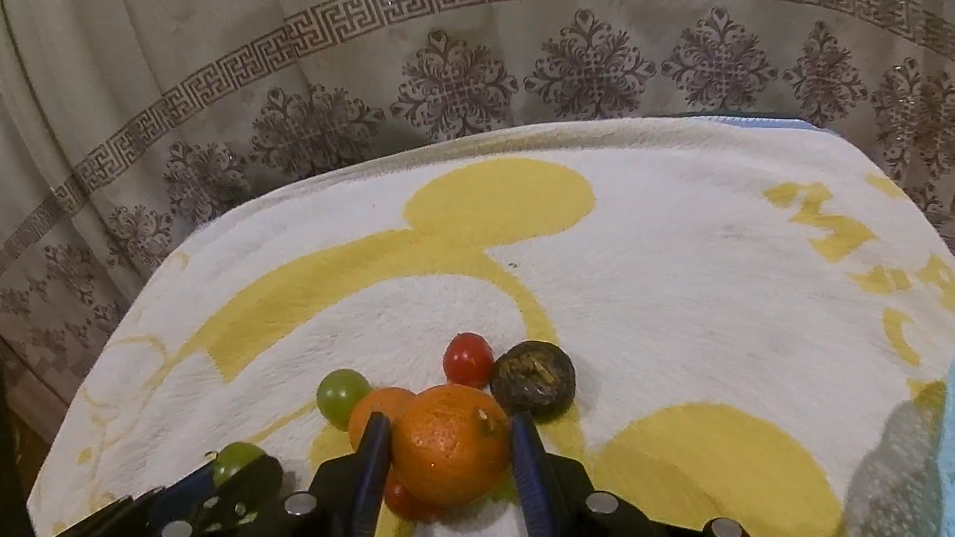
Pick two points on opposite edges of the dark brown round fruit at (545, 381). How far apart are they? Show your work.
Physical span ≈ 3.8 cm
Opposite edges: (493, 372), (575, 387)
Apparent span = √((575 − 493)² + (387 − 372)²) = 83 px
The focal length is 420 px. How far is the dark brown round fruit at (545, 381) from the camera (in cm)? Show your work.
Distance = focal length × physical span ÷ apparent span = 420 × 3.8 ÷ 83 = 19.2 cm
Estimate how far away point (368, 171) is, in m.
0.40
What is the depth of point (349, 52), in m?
0.36
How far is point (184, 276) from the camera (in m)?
0.38
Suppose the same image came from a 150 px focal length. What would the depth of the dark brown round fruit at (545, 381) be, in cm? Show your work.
Distance = focal length × physical span ÷ apparent span = 150 × 3.8 ÷ 83 = 6.9 cm
